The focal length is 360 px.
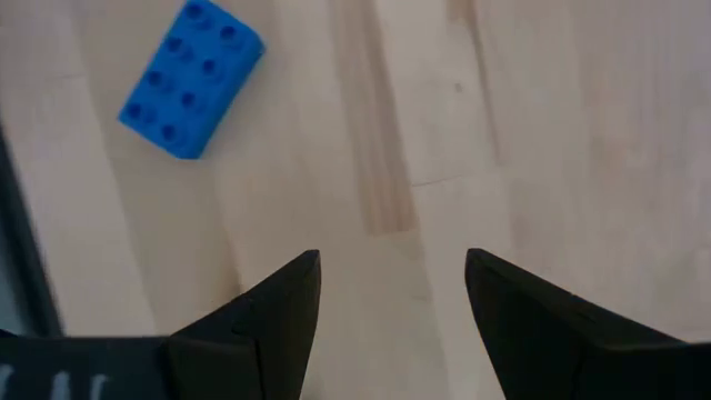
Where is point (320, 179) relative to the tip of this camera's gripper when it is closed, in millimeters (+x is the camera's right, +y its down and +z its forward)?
(-29, -30, 69)

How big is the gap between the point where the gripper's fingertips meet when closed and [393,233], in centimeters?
7.4

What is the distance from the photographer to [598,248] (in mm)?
190

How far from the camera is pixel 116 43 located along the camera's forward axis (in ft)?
0.548

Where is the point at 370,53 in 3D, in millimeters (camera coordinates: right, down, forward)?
(6, -72, 174)

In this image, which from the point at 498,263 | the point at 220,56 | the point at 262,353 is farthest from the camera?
the point at 220,56

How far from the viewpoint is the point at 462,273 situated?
0.187 m

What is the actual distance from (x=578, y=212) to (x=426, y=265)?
0.085 m

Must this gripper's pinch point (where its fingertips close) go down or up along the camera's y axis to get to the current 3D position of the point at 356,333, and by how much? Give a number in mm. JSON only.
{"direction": "down", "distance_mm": 49}

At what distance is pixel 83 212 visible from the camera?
0.173m

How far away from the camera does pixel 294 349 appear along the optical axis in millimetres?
79

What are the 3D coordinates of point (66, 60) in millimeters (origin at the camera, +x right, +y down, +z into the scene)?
(-136, -66, 166)

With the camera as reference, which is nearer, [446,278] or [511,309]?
[511,309]

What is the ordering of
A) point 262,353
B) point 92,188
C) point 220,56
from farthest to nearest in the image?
point 92,188
point 220,56
point 262,353

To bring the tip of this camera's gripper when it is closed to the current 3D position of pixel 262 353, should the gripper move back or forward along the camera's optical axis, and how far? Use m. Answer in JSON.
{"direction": "back", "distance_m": 0.048}

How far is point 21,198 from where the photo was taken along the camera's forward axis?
17.1cm

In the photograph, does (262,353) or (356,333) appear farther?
(356,333)

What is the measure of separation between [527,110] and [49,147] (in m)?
0.233

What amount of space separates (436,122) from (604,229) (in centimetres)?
10.7

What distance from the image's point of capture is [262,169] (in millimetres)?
176

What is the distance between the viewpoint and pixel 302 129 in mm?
176

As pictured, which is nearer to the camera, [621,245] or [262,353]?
[262,353]

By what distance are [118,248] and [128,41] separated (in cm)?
9.8

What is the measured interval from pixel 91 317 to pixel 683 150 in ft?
1.034

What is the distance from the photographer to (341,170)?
17.8 centimetres

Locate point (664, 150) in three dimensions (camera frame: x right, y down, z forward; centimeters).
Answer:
(16.1, -2.7, 18.7)

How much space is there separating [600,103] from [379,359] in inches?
6.85
